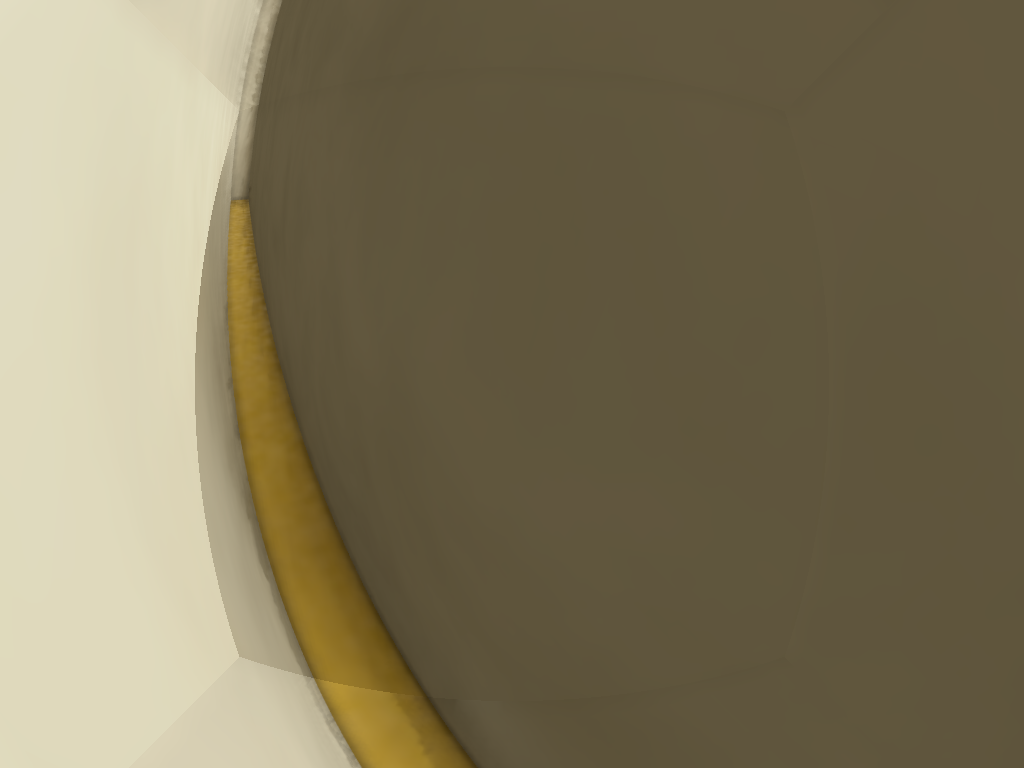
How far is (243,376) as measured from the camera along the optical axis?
1269mm

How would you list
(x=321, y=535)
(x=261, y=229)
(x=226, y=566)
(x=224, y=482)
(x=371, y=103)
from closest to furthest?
(x=226, y=566) → (x=224, y=482) → (x=371, y=103) → (x=321, y=535) → (x=261, y=229)

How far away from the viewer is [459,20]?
0.787ft

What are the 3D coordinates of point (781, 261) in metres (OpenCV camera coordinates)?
(0.100, -0.045, 0.122)

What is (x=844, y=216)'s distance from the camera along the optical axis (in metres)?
0.098

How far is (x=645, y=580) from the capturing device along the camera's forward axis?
0.195 m

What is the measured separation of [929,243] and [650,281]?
0.121 meters

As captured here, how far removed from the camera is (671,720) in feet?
0.602

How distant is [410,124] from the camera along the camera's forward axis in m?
0.322

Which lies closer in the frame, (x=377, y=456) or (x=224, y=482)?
(x=224, y=482)

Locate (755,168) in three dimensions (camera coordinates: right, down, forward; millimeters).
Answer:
(94, -83, 120)

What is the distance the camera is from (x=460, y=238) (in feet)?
0.925

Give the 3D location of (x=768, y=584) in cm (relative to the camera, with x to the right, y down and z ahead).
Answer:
(11.4, 8.9, 13.8)

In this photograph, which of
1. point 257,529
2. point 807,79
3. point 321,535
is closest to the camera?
point 807,79

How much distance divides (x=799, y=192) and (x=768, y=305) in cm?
4.6

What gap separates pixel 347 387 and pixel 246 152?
4.159m

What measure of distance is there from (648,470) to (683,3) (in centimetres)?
23.0

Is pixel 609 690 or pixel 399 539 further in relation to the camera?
pixel 399 539

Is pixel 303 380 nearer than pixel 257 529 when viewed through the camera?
No

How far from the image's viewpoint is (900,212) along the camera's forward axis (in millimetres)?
81

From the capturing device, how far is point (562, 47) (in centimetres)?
17.5

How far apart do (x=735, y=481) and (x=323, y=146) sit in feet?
2.545

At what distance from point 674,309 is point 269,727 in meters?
0.264
